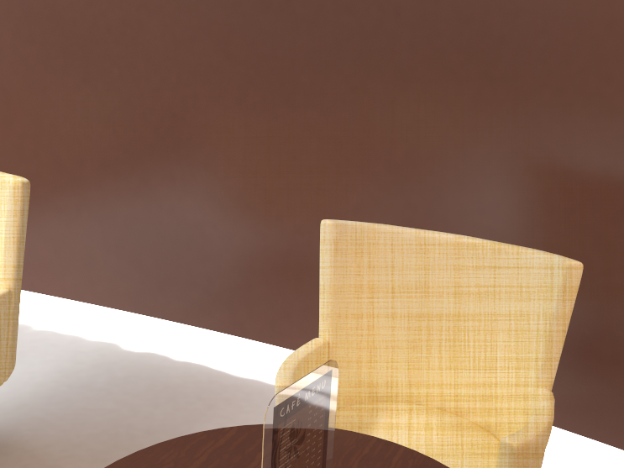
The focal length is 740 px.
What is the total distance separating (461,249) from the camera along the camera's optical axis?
2145 millimetres

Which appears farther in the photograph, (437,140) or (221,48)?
(221,48)

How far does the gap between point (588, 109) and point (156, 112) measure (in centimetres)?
191

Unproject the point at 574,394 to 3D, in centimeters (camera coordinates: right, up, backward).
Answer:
(100, -61, -280)

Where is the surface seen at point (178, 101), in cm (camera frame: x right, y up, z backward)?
(-60, 60, -341)

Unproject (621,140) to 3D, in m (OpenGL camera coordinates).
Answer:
(1.07, 0.32, -2.53)

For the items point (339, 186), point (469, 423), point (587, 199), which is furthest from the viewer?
point (339, 186)

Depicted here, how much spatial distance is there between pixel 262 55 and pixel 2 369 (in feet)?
5.26

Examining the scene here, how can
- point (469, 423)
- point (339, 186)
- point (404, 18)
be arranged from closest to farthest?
point (469, 423) → point (404, 18) → point (339, 186)

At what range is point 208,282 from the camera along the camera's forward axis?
3.57m

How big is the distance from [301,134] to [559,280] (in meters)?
1.57

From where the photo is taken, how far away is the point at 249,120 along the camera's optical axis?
3.28m

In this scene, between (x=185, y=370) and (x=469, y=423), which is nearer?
(x=469, y=423)

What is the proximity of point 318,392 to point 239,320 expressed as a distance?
2353 mm

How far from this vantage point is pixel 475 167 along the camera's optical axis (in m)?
2.84

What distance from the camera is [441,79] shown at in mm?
2843

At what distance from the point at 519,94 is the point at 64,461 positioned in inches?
82.8

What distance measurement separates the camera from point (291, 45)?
10.2 ft

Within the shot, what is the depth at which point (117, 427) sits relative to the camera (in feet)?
9.60

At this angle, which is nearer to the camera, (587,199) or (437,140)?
(587,199)

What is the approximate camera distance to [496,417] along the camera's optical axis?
2.09 m

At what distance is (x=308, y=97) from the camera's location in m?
3.13

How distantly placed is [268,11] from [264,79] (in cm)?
28
